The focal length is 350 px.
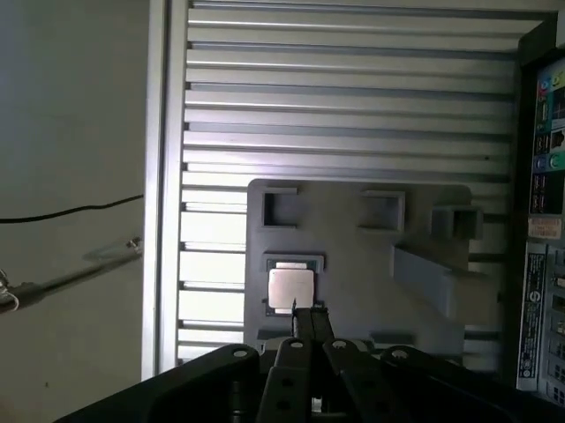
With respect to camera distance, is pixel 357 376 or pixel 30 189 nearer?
pixel 357 376

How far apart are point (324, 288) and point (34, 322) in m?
1.294

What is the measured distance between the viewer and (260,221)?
0.990 ft

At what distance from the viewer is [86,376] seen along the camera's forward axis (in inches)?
47.77

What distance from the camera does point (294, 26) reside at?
0.339 m

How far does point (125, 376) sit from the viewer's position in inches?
47.50

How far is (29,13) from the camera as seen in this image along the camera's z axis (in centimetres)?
118.0

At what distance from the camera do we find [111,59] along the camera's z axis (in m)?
1.181

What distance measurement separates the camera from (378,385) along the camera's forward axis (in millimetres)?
87

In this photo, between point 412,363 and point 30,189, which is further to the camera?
point 30,189

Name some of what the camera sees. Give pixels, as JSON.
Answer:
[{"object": "black cable", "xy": [70, 211]}]

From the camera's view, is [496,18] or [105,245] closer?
[496,18]

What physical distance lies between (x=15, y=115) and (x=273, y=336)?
1.340 meters

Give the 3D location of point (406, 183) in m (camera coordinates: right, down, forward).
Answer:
(0.119, -0.031, 0.338)

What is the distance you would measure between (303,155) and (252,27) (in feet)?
0.444

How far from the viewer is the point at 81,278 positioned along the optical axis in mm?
581

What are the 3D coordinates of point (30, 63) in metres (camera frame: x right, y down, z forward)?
(-0.870, -0.524, 1.187)

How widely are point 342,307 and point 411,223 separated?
0.106 meters
